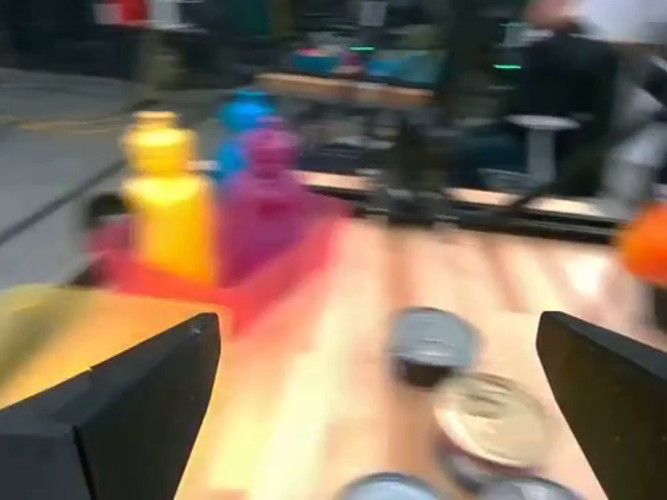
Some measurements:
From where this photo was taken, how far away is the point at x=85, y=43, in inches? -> Looks like 164.2 in.
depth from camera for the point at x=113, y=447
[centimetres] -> The point at x=113, y=447 sits about 6.5 cm away.
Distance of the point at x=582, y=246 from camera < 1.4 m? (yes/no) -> Yes
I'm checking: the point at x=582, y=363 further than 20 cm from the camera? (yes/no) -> No
